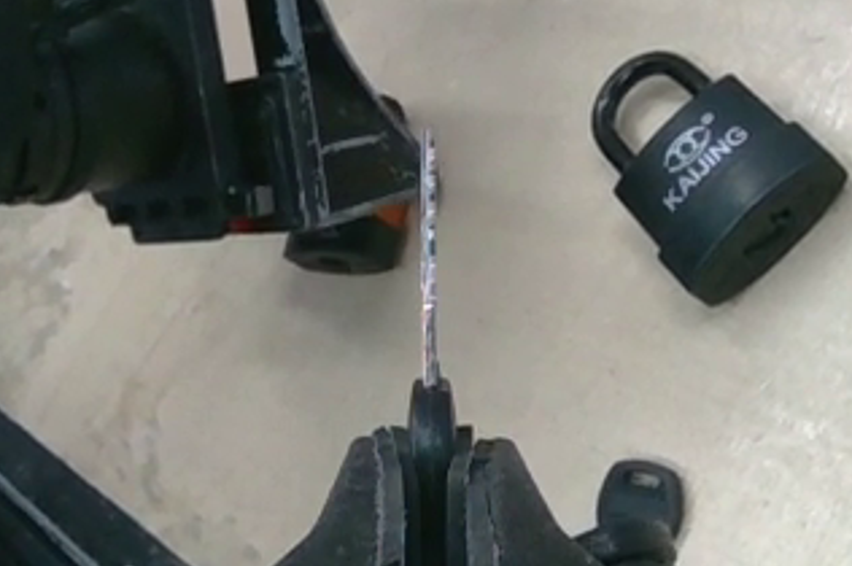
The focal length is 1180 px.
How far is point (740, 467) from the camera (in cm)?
33.8
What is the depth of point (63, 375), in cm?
55.1
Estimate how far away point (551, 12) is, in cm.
44.1
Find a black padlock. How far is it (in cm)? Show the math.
Pixel: (734, 179)
Endpoints: (640, 222), (762, 100)
Size in pixels = sqrt((762 - 640)^2 + (222 - 100)^2) = 173 px
True size ≈ 5.1 cm
Distance = focal length * true size / size in pixels = 1180 * 5.1 / 173 = 34.8 cm
